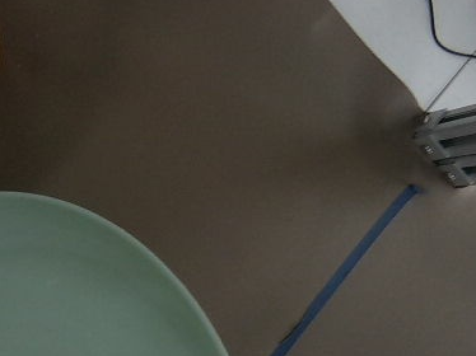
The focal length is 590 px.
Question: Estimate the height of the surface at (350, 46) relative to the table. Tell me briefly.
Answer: Measured up from the table, the surface at (350, 46) is at 0.0 centimetres.

